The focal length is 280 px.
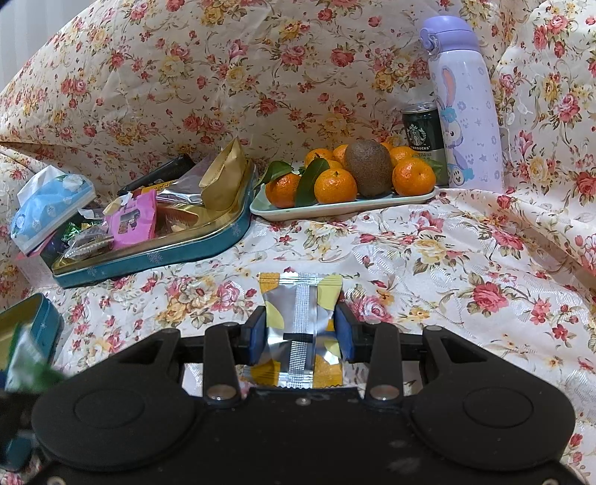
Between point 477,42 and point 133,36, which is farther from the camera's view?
point 133,36

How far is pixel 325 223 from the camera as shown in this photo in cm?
25.1

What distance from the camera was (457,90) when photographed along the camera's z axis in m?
0.20

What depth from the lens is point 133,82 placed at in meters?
0.27

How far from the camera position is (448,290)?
159 mm

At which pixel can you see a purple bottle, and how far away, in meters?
(466, 108), 0.205 meters

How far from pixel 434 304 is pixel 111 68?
0.45 meters

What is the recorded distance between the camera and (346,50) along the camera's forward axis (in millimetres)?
258

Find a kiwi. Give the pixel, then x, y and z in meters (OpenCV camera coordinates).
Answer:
[369,168], at (0.062, -0.075, 0.259)

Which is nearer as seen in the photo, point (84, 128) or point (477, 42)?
point (477, 42)

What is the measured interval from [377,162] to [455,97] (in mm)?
105

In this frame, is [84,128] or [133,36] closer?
[133,36]

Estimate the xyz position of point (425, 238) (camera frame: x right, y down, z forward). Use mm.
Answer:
(93, -5, 201)

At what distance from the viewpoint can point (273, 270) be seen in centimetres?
21.1

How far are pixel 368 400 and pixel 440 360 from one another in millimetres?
27

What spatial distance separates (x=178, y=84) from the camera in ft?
0.94

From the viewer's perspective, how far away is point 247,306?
18.9cm

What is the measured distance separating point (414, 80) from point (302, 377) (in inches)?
12.96

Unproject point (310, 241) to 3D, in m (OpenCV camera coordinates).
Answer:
(0.004, -0.003, 0.233)

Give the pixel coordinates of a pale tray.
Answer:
(335,209)
